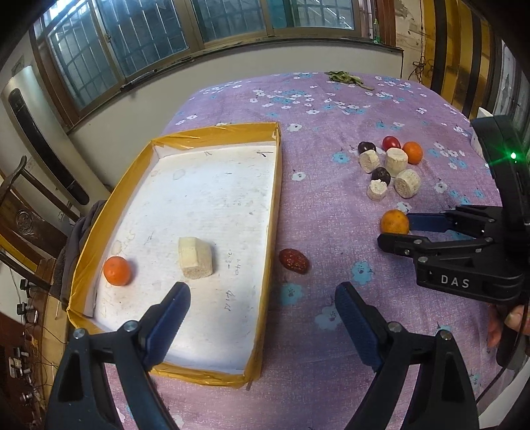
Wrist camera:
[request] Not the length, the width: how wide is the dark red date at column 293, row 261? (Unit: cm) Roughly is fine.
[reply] approximately 2 centimetres
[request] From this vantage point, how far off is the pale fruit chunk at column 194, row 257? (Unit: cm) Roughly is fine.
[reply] approximately 17 centimetres
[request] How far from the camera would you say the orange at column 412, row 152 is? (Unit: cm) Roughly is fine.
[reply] approximately 22 centimetres
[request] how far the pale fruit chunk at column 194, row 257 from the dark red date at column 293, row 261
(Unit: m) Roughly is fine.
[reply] approximately 0.09 metres
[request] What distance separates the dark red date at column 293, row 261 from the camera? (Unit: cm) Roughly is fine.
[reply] approximately 18 centimetres
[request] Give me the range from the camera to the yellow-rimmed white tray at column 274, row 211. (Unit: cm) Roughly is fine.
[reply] approximately 18 centimetres
